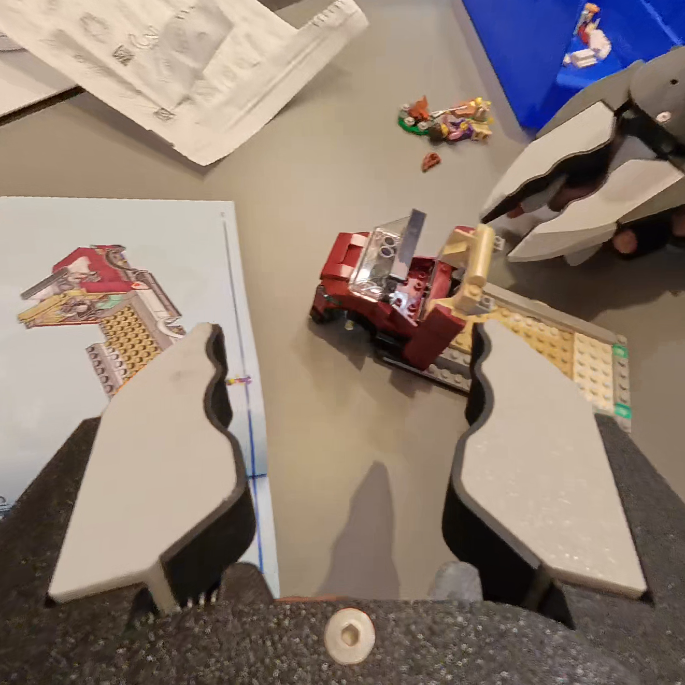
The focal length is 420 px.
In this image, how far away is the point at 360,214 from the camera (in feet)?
0.96

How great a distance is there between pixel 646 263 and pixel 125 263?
1.238 ft

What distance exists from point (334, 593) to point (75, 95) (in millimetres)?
347

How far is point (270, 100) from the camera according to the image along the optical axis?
0.32 metres

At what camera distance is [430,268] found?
24.2cm

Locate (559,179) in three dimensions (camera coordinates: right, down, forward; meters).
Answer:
(0.145, -0.108, 0.277)

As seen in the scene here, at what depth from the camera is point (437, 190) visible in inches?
12.70

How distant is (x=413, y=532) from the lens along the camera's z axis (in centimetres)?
19.7

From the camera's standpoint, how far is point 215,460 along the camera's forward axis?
7.7 centimetres

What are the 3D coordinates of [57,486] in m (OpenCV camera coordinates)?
(-0.049, 0.025, 0.073)

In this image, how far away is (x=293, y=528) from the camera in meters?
0.19

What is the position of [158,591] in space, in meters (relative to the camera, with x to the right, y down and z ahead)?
(-0.027, 0.037, 0.061)

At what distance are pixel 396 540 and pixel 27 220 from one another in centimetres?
25.9

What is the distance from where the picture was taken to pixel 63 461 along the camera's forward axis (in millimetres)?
78

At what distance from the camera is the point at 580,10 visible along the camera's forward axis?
0.30 m

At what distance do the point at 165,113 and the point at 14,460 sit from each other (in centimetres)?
23.6
